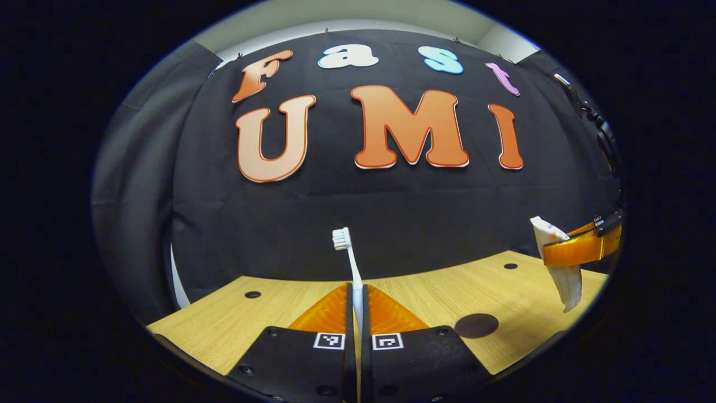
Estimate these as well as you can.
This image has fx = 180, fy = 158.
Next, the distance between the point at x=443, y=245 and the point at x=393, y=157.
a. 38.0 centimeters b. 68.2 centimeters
a.
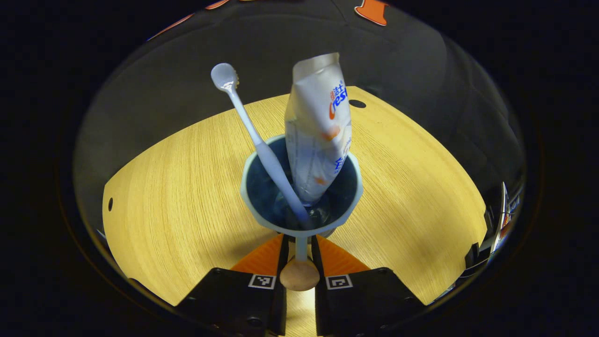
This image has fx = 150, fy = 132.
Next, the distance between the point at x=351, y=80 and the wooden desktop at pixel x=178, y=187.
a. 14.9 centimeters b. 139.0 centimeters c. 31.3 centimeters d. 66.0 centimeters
d.
